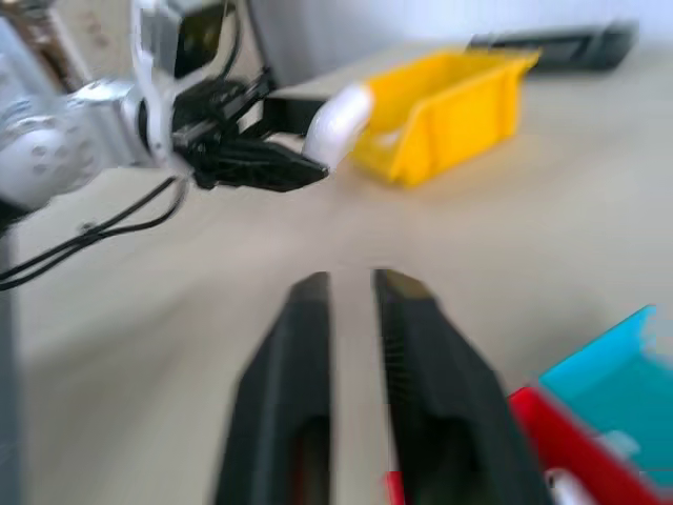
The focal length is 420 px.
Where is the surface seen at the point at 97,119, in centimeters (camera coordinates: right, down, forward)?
(-15.3, -8.6, 26.8)

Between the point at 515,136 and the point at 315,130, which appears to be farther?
the point at 515,136

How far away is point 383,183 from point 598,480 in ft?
1.014

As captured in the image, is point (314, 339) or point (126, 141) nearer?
point (314, 339)

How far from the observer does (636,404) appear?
0.180 m

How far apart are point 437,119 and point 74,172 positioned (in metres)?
0.281

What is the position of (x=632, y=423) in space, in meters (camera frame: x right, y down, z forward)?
(0.128, 0.073, 0.174)

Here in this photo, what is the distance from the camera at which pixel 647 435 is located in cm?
17.0

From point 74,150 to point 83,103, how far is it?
0.102 feet

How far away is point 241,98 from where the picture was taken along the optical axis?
0.929 feet

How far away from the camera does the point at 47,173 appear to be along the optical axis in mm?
260

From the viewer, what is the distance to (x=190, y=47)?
0.237m

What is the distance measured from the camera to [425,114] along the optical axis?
34.7 cm

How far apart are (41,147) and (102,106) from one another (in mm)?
44

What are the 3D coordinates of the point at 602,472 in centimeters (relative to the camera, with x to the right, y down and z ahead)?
(9.1, 7.5, 13.8)

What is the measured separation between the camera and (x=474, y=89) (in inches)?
14.18

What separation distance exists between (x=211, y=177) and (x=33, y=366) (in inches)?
7.69

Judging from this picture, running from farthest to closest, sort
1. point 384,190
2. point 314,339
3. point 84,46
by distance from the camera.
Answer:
point 84,46
point 384,190
point 314,339

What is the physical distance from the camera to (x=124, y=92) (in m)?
0.262

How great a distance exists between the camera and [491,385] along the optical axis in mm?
64

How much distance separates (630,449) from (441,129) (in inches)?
10.74

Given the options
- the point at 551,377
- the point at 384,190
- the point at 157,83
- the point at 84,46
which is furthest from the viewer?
the point at 84,46
